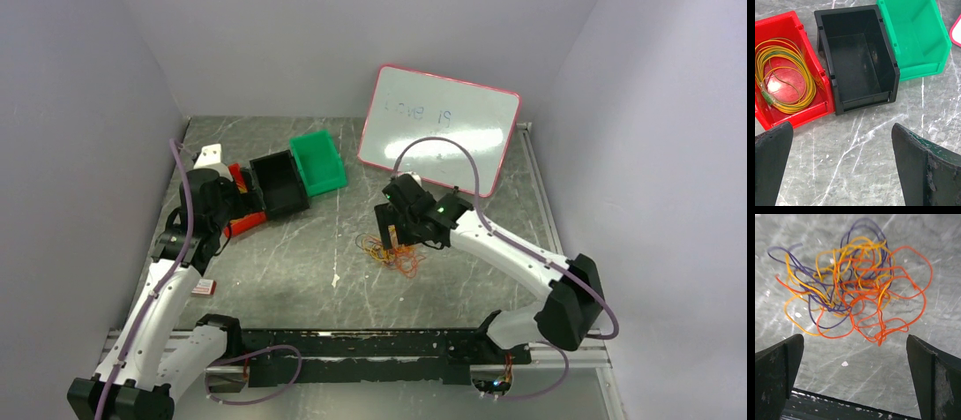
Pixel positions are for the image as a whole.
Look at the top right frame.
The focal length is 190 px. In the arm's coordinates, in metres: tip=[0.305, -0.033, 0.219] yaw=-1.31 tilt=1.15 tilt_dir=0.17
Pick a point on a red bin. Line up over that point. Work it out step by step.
Red bin: at (759, 23)
Spot straight below the gripper: (823, 140)
Gap right in the picture ≈ -0.115 m
Gap up in the picture ≈ 0.177 m
Picture right, in the arm's axes = (cos(yaw), sin(yaw)) = (cos(-1.31), sin(-1.31)) = (0.258, -0.966)
Picture up, in the arm's axes = (-sin(yaw), cos(yaw)) = (0.966, 0.258)
Move = gap right × picture right + gap up × picture up = -0.115 × (0.258, -0.966) + 0.177 × (0.966, 0.258) = (0.141, 0.157) m
New position = tip + move = (0.305, -0.033) + (0.141, 0.157) = (0.446, 0.124) m
Distance to move = √(0.141² + 0.157²) = 0.211 m
Lined up already (within 0.02 m)? 0.211 ≥ 0.02, so no
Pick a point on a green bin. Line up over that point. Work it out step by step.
Green bin: at (920, 71)
Spot straight below the gripper: (823, 140)
Gap right in the picture ≈ 0.186 m
Gap up in the picture ≈ 0.141 m
Picture right, in the arm's axes = (cos(yaw), sin(yaw)) = (cos(-1.31), sin(-1.31)) = (0.258, -0.966)
Picture up, in the arm's axes = (-sin(yaw), cos(yaw)) = (0.966, 0.258)
Move = gap right × picture right + gap up × picture up = 0.186 × (0.258, -0.966) + 0.141 × (0.966, 0.258) = (0.184, -0.143) m
New position = tip + move = (0.305, -0.033) + (0.184, -0.143) = (0.489, -0.176) m
Distance to move = √(0.184² + (-0.143)²) = 0.233 m
Lined up already (within 0.02 m)? 0.233 ≥ 0.02, so no
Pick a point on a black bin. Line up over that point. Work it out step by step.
Black bin: at (847, 11)
Spot straight below the gripper: (823, 140)
Gap right in the picture ≈ 0.026 m
Gap up in the picture ≈ 0.223 m
Picture right, in the arm's axes = (cos(yaw), sin(yaw)) = (cos(-1.31), sin(-1.31)) = (0.258, -0.966)
Picture up, in the arm's axes = (-sin(yaw), cos(yaw)) = (0.966, 0.258)
Move = gap right × picture right + gap up × picture up = 0.026 × (0.258, -0.966) + 0.223 × (0.966, 0.258) = (0.222, 0.032) m
New position = tip + move = (0.305, -0.033) + (0.222, 0.032) = (0.527, -0.001) m
Distance to move = √(0.222² + 0.032²) = 0.224 m
Lined up already (within 0.02 m)? 0.224 ≥ 0.02, so no
